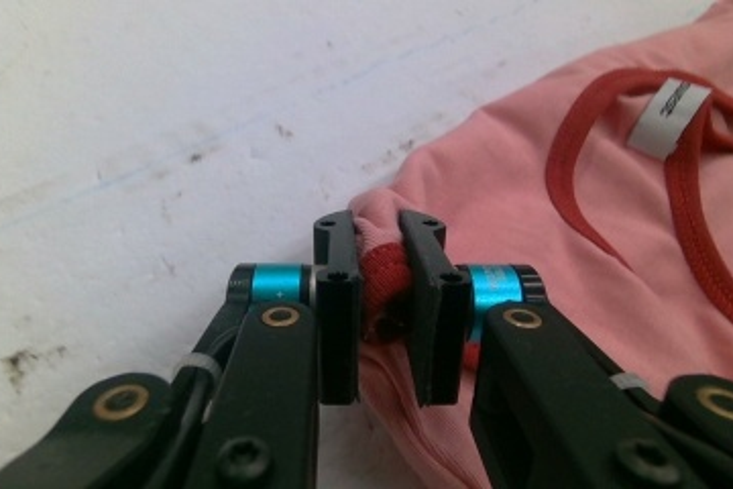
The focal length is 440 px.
<question>Which direction on screen, down or up, brings the small white label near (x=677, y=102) to the fabric near (x=636, y=229)?</question>
<answer>down</answer>
<question>Is the width of the small white label too great for fingers that open to 2.9 centimetres? Reply YES or NO.</question>
<answer>NO</answer>
